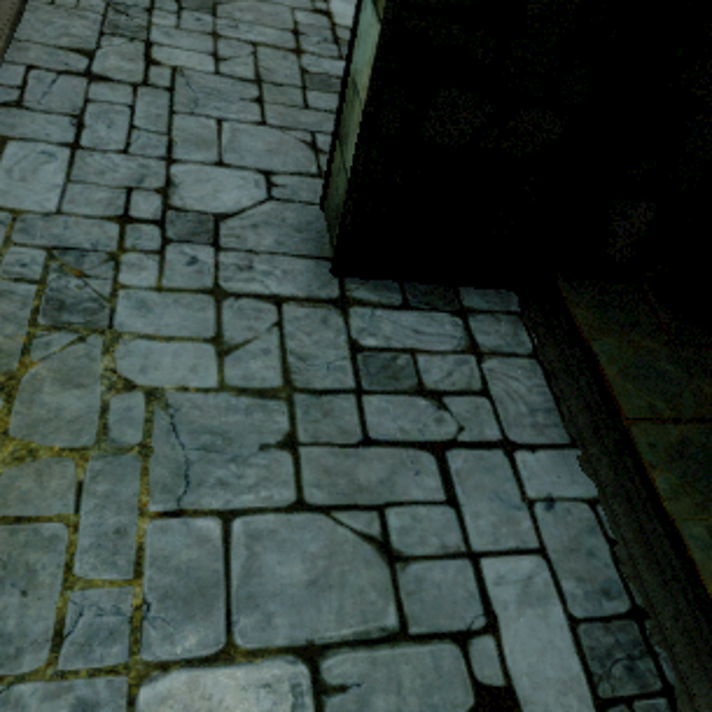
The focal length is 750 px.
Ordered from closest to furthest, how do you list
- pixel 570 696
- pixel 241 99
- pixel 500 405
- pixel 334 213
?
pixel 570 696 → pixel 500 405 → pixel 334 213 → pixel 241 99

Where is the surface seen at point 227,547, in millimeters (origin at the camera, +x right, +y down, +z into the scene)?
(-646, 1015, 4062)

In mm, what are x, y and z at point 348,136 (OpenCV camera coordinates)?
(-15, -1609, 5600)

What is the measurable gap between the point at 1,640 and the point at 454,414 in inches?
111

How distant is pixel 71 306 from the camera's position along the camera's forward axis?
514cm

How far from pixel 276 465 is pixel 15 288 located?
2130 millimetres

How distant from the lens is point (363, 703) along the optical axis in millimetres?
3559

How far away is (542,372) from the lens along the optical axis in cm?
552

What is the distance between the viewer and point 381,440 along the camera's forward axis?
4.77 meters

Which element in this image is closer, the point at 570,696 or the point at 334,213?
the point at 570,696

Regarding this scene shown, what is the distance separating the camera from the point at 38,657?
139 inches

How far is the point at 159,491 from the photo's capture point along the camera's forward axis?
4244 millimetres

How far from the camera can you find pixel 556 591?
4.16 m

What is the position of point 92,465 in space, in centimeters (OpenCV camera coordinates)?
(-139, 60, 429)

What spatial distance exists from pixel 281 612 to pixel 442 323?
8.72 feet

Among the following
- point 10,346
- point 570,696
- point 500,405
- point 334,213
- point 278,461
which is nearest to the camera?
point 570,696

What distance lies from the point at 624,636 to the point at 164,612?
2462mm

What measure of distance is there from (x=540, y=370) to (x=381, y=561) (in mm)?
2149

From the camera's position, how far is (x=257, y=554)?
4052 millimetres

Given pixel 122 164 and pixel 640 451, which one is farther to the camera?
pixel 122 164

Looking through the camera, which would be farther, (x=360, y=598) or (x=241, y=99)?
(x=241, y=99)

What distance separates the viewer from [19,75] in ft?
23.2

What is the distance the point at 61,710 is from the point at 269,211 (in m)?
4.06
